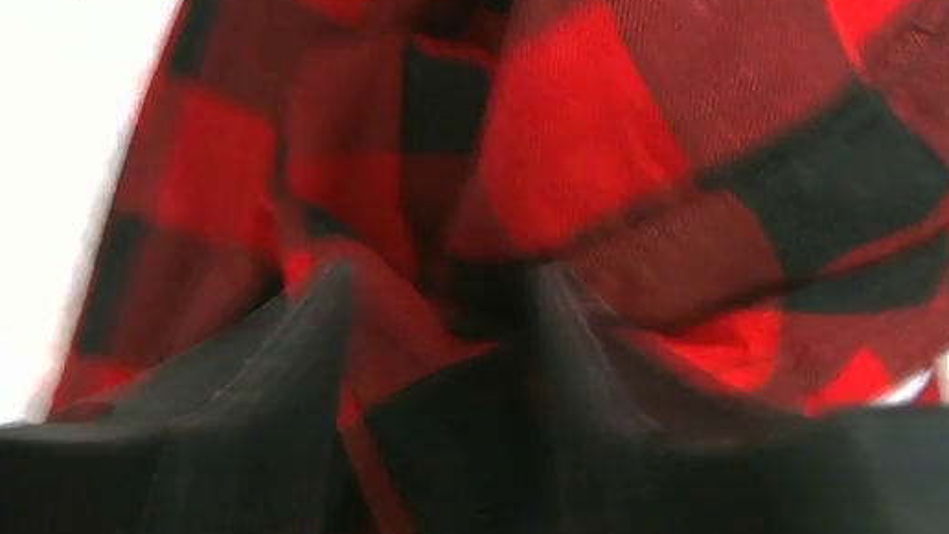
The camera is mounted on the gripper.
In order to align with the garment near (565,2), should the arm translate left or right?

The garment near (565,2)? right.

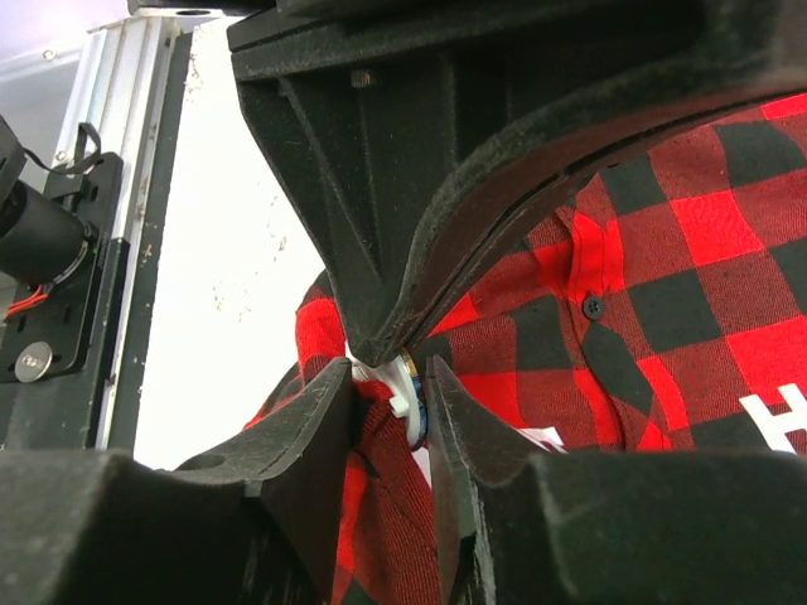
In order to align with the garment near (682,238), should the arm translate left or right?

The garment near (682,238)? right.

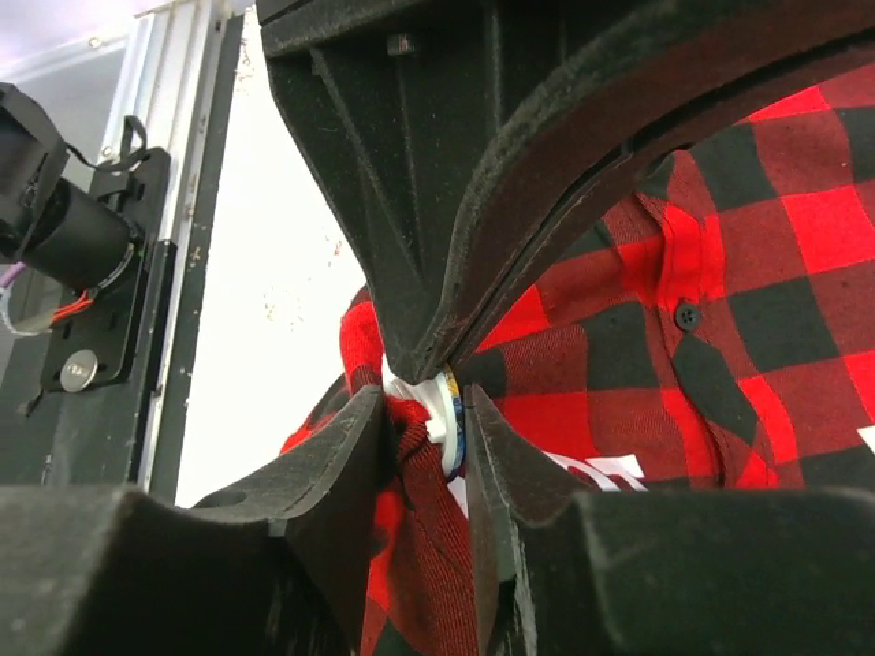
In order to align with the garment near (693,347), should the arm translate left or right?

The garment near (693,347)? right.

